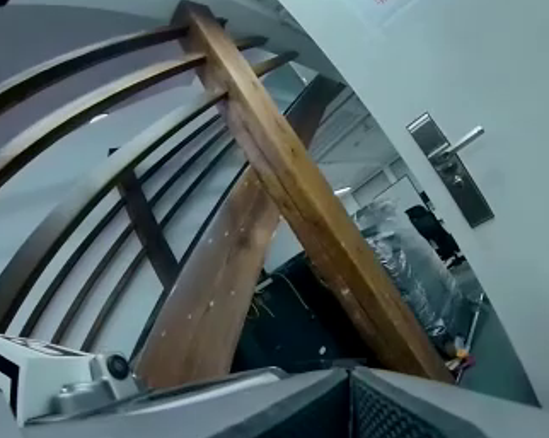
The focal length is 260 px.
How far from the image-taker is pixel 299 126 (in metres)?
1.378

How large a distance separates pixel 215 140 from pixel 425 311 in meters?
2.717

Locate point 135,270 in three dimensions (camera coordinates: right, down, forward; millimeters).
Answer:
(-1034, 351, 1874)

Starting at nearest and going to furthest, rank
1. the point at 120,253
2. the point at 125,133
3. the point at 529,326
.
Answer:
the point at 529,326 → the point at 120,253 → the point at 125,133

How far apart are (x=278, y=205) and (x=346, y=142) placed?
3.322 m

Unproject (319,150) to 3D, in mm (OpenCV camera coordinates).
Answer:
(668, -1067, 3939)

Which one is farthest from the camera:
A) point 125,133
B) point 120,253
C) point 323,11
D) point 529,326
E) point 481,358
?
point 125,133

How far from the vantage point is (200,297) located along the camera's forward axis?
2.067 ft

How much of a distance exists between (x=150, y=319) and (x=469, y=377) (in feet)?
6.668

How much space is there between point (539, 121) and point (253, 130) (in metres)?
0.887

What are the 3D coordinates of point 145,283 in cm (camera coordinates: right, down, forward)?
(-95.7, 44.9, 186.3)

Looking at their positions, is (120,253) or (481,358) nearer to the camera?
(481,358)

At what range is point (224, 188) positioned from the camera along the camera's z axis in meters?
2.729

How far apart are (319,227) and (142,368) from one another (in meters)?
0.629

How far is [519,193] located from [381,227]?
87.0 centimetres

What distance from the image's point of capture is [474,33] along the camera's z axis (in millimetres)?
452

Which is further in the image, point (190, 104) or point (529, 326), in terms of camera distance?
point (190, 104)

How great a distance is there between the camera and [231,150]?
307.8cm

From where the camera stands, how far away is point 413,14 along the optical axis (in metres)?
0.541

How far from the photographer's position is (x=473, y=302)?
1389 mm

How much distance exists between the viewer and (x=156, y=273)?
1.942 meters

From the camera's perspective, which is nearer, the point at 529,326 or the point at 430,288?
the point at 529,326

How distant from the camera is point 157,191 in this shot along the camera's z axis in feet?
7.385
